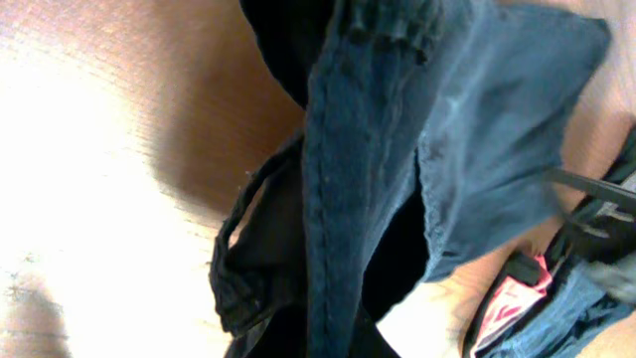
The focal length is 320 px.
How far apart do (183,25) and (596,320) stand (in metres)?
0.892

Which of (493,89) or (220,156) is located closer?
(220,156)

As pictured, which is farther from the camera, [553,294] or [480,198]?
[553,294]

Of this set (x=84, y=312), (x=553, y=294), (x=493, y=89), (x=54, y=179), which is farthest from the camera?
(x=553, y=294)

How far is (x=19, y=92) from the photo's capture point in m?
0.157

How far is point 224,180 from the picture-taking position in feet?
0.748

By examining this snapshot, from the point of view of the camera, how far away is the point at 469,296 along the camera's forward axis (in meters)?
0.505

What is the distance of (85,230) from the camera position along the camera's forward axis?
0.197m

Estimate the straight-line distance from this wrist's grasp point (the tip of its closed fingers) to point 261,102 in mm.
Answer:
155

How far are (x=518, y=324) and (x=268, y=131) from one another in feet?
1.902

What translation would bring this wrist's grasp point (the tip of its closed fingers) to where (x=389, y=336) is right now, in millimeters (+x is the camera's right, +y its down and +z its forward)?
(94, 177, 338)

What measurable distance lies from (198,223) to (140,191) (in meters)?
0.045

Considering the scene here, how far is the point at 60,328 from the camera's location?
0.700 ft

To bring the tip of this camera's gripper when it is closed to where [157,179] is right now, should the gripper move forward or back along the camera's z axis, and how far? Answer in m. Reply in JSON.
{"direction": "forward", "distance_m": 0.111}

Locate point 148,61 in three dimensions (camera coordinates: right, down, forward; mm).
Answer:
(-95, -66, 177)

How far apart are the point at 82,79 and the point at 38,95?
2.2 centimetres

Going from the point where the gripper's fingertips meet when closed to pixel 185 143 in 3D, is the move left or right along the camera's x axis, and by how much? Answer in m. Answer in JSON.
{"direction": "left", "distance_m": 0.085}

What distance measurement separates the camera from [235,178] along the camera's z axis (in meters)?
0.232

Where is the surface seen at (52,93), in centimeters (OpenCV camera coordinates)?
(-13.7, -4.4, 16.3)

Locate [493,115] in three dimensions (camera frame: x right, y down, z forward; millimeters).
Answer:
(181, -67, 335)

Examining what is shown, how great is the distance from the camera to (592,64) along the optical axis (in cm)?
39.2

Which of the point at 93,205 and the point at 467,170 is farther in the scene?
the point at 467,170

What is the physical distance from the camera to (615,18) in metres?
0.386

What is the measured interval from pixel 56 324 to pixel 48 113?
14.2 centimetres

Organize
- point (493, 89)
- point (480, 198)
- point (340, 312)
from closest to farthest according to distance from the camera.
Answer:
point (340, 312) < point (493, 89) < point (480, 198)

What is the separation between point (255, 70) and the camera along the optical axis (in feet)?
0.682

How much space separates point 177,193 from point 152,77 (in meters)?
0.075
